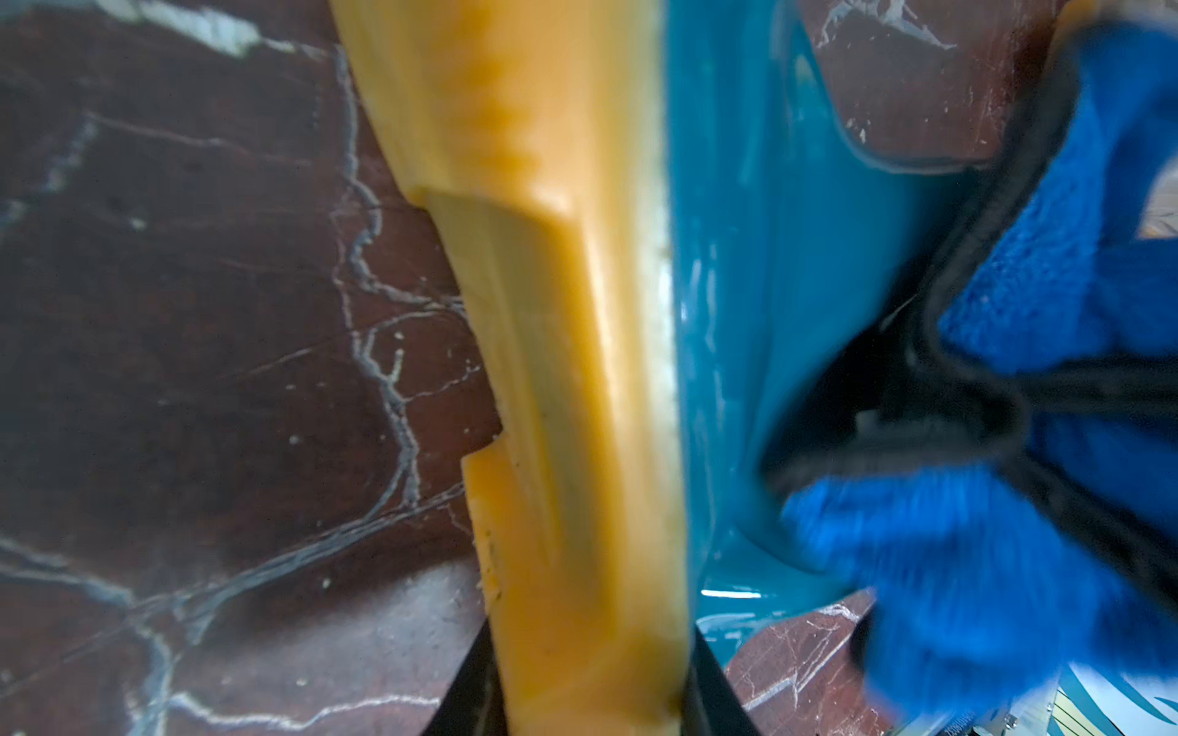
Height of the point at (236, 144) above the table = 0 mm
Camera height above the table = 103 mm
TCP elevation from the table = 30 mm
